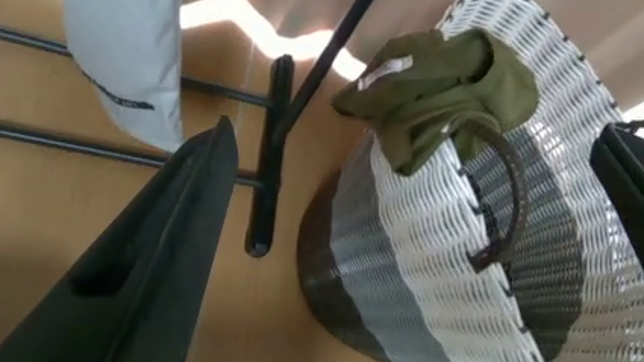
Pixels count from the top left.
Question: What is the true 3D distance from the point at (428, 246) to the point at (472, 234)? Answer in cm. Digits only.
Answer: 6.4

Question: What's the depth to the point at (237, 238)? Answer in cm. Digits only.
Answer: 81.8

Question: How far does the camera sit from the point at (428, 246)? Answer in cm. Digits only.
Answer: 51.3

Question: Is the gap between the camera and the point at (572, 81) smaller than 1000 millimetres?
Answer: Yes

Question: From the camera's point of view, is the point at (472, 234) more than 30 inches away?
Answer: No

